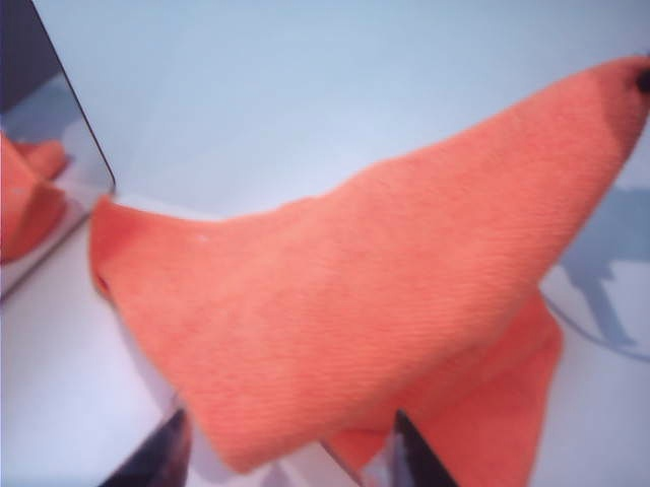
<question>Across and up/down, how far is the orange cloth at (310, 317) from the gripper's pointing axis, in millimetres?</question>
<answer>Move 1 mm left and 31 mm down.</answer>
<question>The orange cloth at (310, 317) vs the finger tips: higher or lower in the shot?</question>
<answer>In the shot, the orange cloth at (310, 317) appears higher than the finger tips.</answer>
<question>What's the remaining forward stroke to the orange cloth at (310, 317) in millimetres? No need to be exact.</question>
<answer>Something like 77 mm.</answer>
